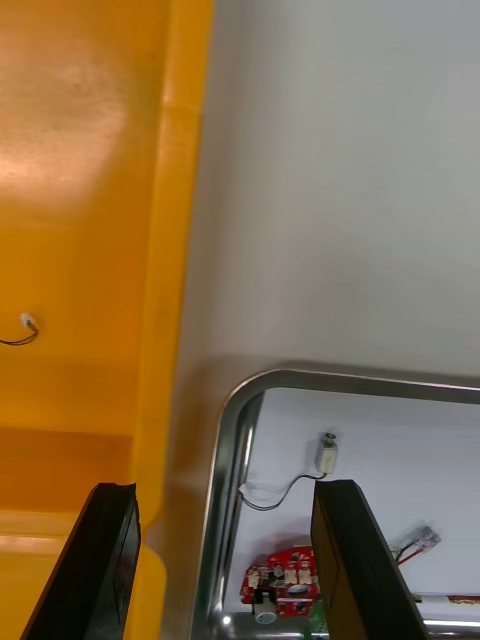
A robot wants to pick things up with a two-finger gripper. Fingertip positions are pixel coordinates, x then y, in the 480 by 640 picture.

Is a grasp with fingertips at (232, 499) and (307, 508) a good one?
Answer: No

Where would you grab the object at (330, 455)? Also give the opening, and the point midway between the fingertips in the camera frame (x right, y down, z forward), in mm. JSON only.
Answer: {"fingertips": [[303, 447], [347, 454]], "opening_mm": 33, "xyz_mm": [67, 99, 277]}

